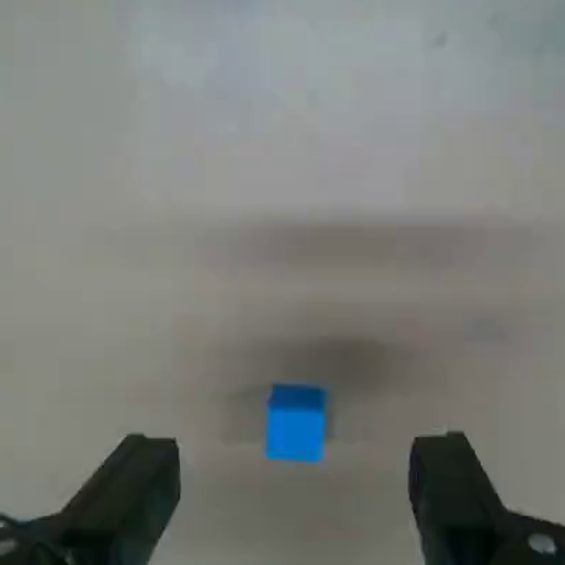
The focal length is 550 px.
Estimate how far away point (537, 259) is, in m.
0.34
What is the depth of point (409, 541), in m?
0.40
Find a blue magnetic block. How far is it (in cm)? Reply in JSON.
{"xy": [295, 422], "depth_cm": 33.3}
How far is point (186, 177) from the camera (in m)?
0.34
